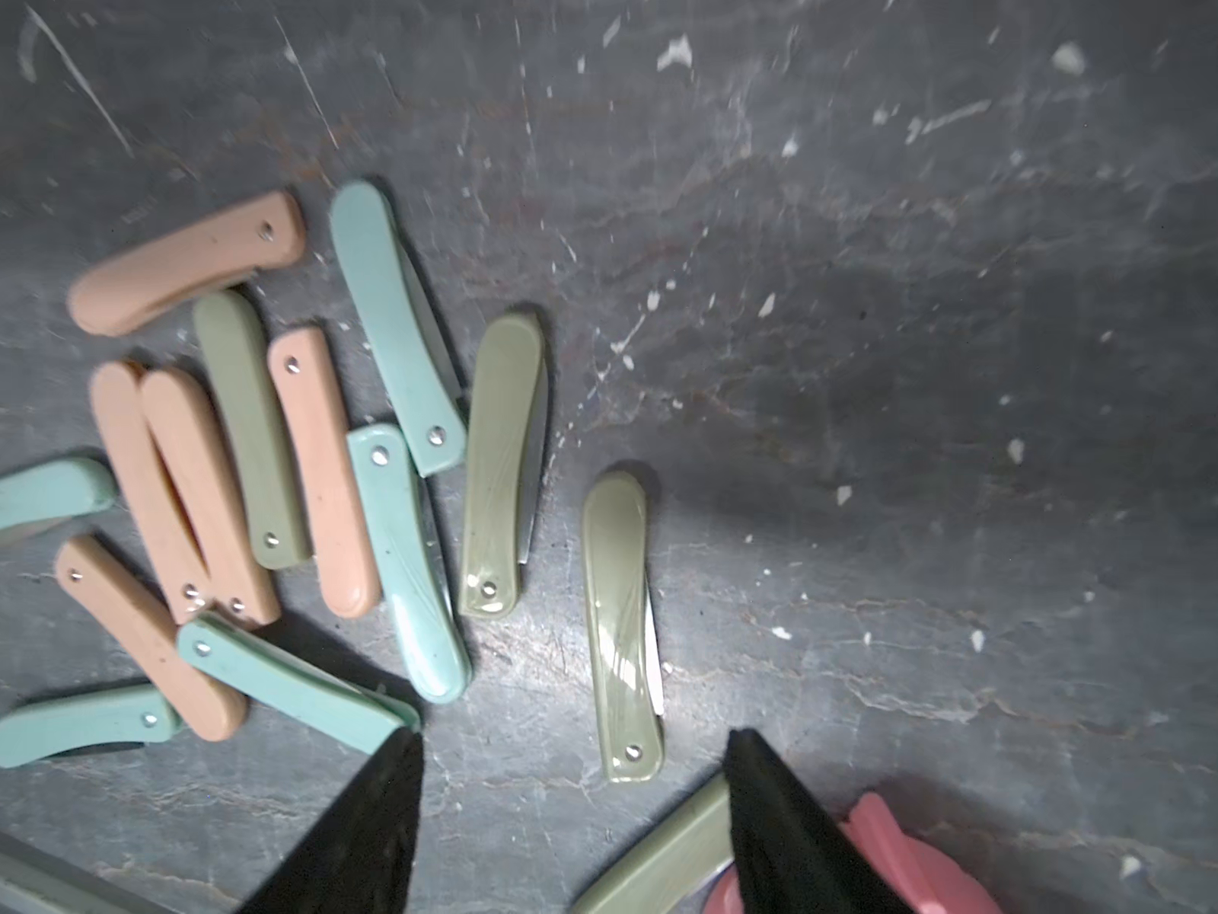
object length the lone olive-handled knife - 0.11 m
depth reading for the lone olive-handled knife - 0.18 m
